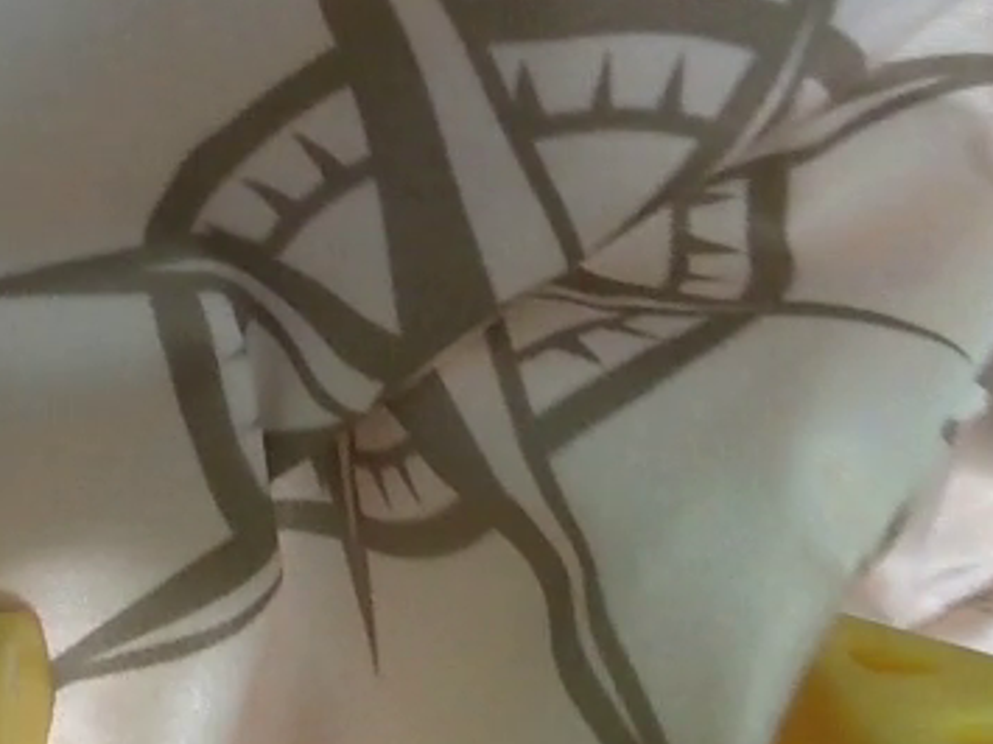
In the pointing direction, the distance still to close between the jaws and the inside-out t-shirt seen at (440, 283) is 0.006 m.
